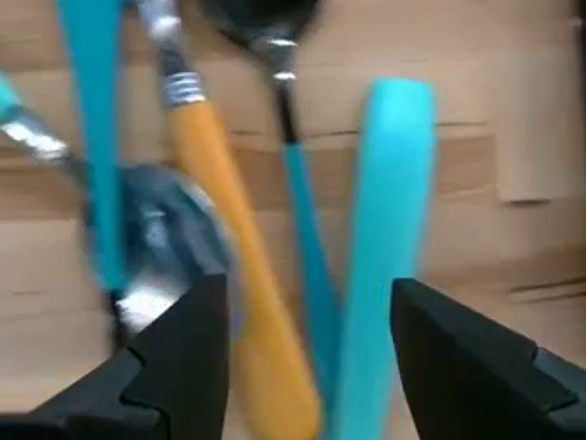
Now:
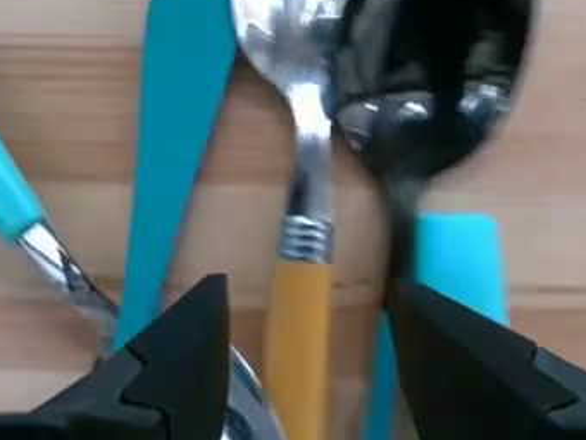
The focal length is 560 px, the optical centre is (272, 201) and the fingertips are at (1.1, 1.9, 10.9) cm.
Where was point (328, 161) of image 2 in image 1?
[185, 39]
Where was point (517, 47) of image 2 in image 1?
out of view
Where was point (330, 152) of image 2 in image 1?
[185, 34]
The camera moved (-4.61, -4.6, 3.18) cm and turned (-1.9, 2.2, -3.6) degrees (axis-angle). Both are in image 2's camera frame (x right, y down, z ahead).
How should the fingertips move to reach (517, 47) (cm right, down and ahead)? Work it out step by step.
Same point in image 1: out of view, so can't triangulate
Depth by eye: about 12.6 cm
Right of the camera = (x - centre x) * depth / focal length = (517 - 272) * 12.6 / 560 = 5.5 cm
Down from the camera = (y - centre y) * depth / focal length = (47 - 201) * 12.6 / 560 = -3.5 cm
Offset = (right, down, depth) - fingertips = (5.5, -3.5, 12.6) - (1.1, 1.9, 10.9) = (4.4, -5.4, 1.7) cm
If I closed now, would that point be between the fingertips? no
